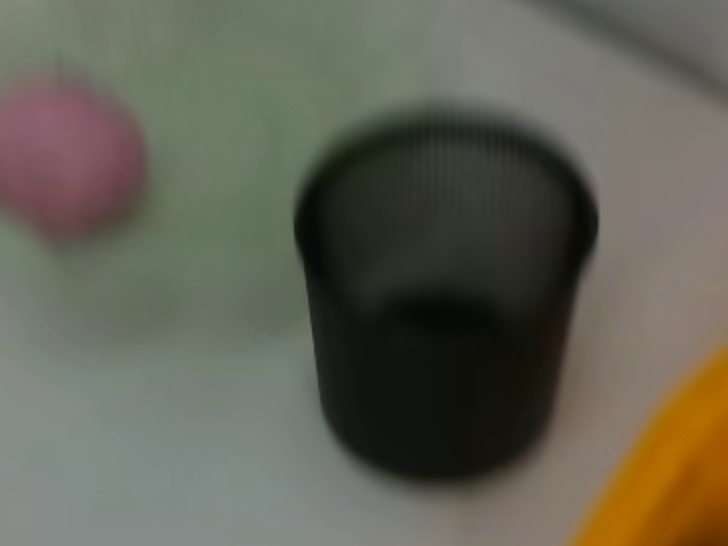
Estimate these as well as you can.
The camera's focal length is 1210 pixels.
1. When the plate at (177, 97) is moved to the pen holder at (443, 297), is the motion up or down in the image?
Down
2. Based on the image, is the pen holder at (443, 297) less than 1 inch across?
No
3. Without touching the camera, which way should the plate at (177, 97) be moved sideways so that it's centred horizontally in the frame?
Right
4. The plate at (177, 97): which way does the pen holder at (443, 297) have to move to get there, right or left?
Left
